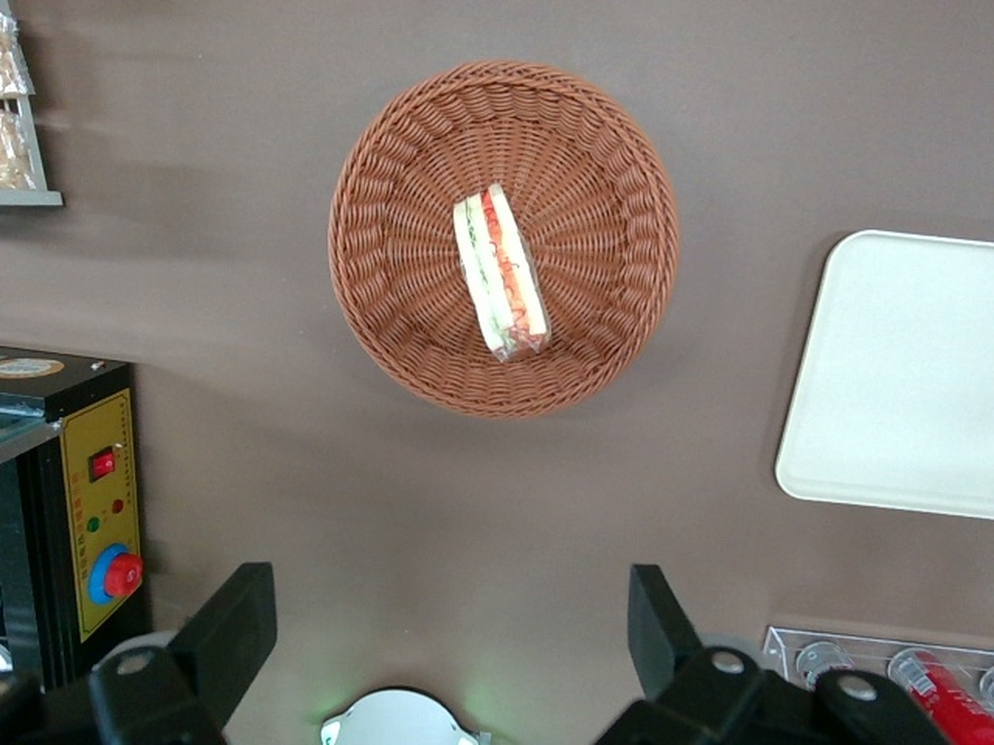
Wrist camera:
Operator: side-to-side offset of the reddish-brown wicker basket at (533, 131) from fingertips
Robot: 1.7 inches right.
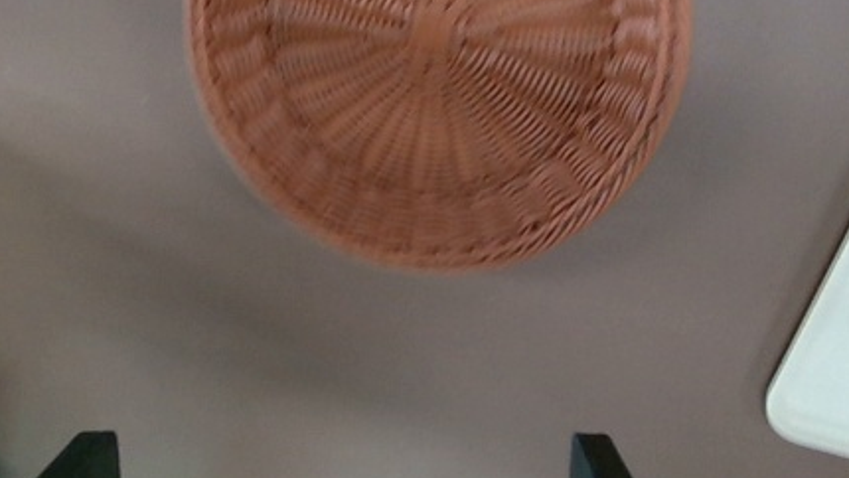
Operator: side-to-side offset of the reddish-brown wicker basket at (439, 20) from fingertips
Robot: 1.3 inches right.
